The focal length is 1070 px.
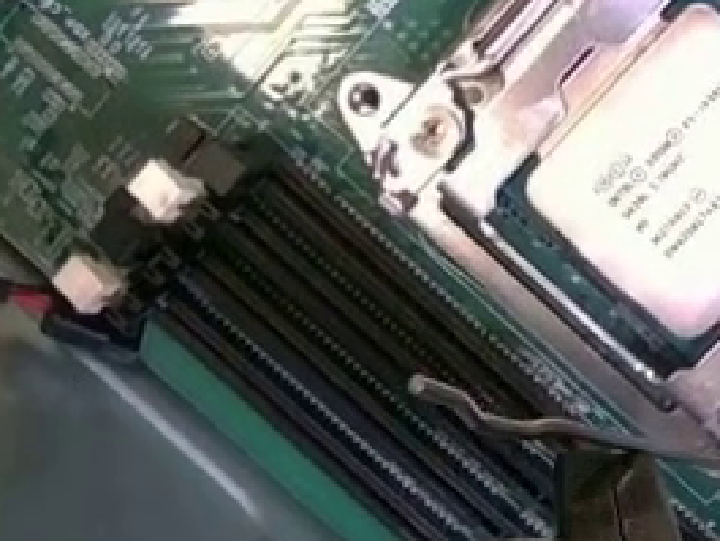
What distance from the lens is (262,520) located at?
0.190 metres

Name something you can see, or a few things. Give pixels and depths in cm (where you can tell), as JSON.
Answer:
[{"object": "cpu", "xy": [699, 167], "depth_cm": 15.9}, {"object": "motherboard socket", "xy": [471, 93], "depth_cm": 17.1}, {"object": "thin wire lever", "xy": [531, 428]}]

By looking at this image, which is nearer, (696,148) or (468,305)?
(696,148)

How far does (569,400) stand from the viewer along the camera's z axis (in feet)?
0.593

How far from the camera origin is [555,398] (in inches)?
7.13

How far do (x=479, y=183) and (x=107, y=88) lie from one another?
0.067 m

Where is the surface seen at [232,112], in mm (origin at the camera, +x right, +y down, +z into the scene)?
(-21, -27, 184)

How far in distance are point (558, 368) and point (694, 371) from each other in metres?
0.023

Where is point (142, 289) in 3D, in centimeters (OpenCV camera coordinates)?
(-3.5, 0.3, 18.2)

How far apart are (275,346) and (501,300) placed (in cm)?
4.0

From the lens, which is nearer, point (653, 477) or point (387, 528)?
point (653, 477)

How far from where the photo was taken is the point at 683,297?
0.164 meters

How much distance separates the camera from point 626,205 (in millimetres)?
163

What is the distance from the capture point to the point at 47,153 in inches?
7.62

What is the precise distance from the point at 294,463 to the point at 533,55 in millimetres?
83

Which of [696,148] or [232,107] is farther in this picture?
[232,107]

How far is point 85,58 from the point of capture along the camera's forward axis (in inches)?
7.38

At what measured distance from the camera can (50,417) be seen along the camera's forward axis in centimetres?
19.1
